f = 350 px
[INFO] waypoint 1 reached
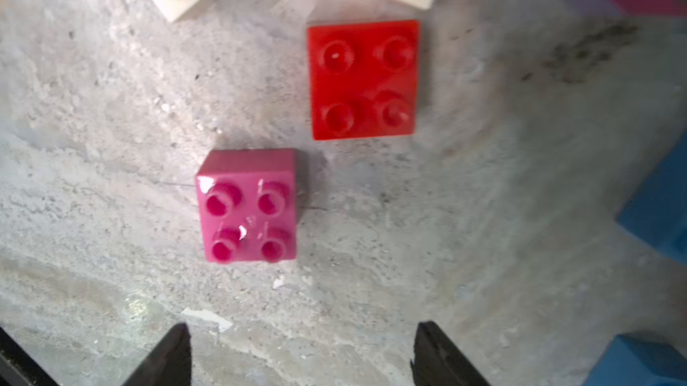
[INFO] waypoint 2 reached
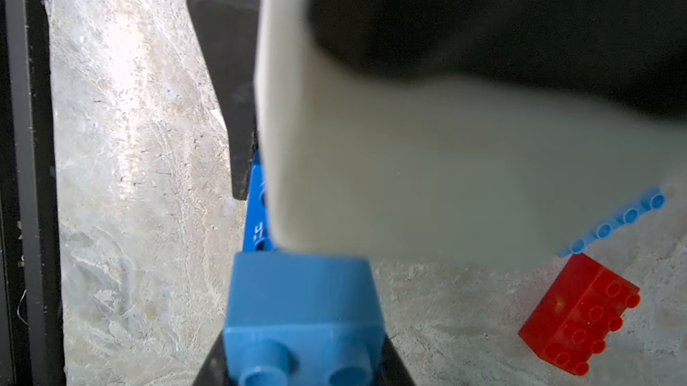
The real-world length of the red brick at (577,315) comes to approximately 63 mm.
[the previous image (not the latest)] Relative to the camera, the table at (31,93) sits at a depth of 119 mm.
